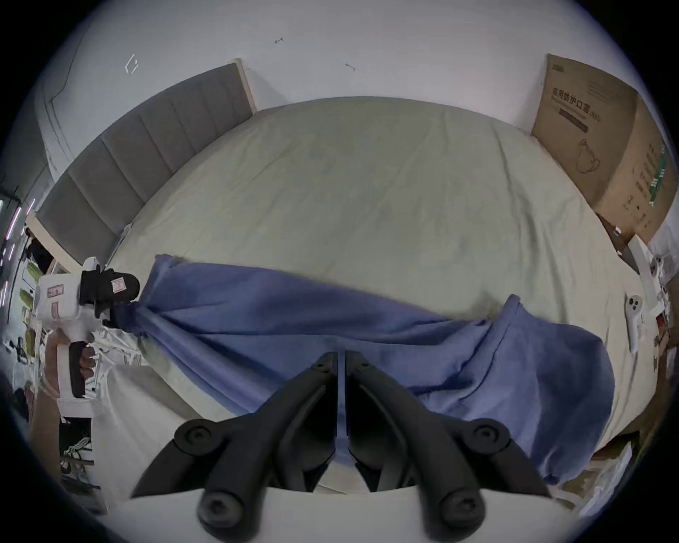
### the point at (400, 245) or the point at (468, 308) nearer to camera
Looks like the point at (468, 308).

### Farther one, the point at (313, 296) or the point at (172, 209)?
I'd go with the point at (172, 209).

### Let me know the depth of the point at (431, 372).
Estimated at 14.7 cm.

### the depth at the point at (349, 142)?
It's 39.1 cm away.

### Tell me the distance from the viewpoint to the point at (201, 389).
Around 16.1 cm.

